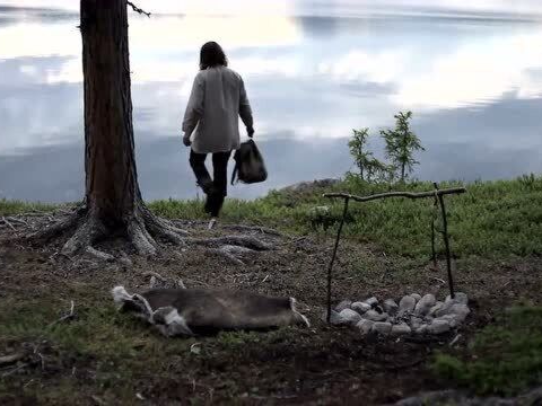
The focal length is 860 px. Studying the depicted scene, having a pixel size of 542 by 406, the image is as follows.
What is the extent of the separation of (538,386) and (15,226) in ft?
22.1

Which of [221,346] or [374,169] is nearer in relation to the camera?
[221,346]

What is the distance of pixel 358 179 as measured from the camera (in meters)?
14.1

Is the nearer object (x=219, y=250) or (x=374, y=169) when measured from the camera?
(x=219, y=250)

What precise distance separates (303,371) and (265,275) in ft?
7.98

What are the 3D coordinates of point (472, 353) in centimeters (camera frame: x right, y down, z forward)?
(128, 96, 546)

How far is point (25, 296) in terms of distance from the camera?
22.8ft

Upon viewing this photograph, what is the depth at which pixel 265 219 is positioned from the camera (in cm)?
1120

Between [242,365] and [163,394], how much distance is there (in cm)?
67

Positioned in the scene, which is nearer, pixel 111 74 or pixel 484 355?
pixel 484 355

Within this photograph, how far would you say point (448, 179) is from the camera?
16.0 m

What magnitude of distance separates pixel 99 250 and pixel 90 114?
52.9 inches

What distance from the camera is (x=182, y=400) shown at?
17.2 feet

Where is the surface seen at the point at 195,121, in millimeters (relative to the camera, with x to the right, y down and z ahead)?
(-898, -979, 10222)

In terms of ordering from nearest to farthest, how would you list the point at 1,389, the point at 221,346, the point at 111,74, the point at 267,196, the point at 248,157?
the point at 1,389
the point at 221,346
the point at 111,74
the point at 248,157
the point at 267,196

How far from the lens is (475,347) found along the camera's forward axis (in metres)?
5.44

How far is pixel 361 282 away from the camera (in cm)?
801

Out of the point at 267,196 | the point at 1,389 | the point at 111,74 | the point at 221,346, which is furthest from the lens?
the point at 267,196

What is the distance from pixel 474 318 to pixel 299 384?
1.85 meters

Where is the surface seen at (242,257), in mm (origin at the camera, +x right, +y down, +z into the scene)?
(-290, 552, 8622)

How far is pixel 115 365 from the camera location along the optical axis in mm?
5712

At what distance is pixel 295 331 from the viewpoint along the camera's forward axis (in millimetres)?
6433

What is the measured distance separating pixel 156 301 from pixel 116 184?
2227 mm
